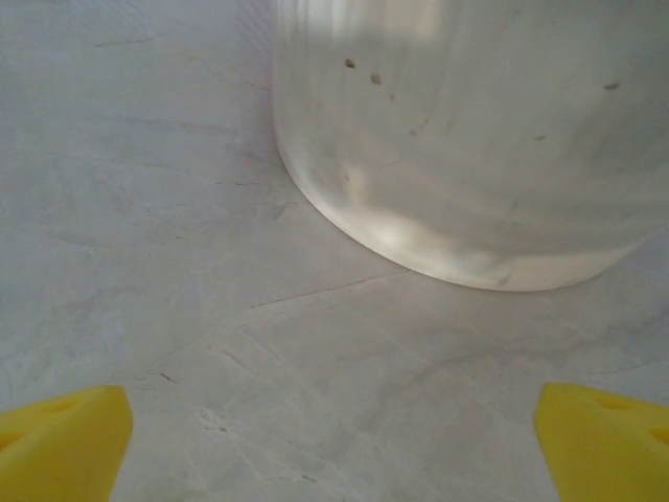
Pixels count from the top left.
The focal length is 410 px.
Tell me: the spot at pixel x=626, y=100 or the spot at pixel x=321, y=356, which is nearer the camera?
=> spot at pixel x=626, y=100
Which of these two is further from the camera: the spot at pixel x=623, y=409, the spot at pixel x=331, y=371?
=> spot at pixel x=331, y=371
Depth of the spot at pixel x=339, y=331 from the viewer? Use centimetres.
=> 16.3
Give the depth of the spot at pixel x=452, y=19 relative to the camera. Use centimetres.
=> 10.1
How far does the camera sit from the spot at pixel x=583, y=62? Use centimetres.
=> 9.6
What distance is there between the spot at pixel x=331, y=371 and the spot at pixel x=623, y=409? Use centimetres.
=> 9.5
